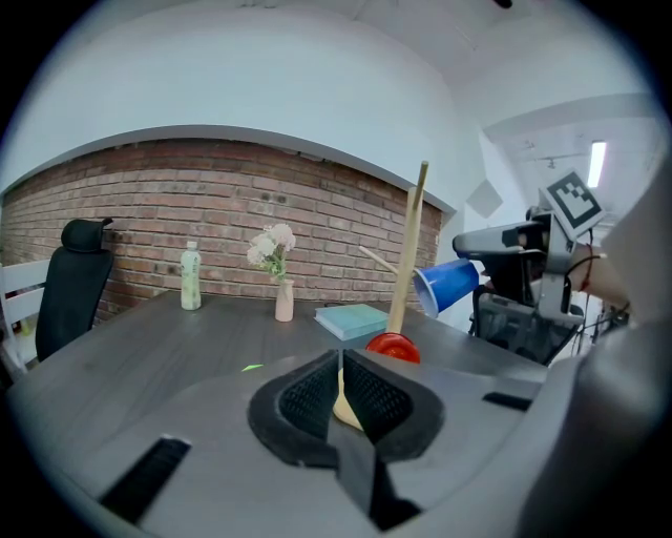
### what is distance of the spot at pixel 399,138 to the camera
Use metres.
0.663 m, roughly.

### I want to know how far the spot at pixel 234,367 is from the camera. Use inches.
It's roughly 9.6 in from the lens.

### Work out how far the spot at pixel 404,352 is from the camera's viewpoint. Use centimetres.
Depth: 18.4 cm.

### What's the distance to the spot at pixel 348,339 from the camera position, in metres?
Approximately 0.429 m.

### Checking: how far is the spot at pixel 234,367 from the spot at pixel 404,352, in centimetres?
approx 30.3 cm

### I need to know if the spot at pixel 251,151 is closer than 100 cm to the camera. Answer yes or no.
Yes

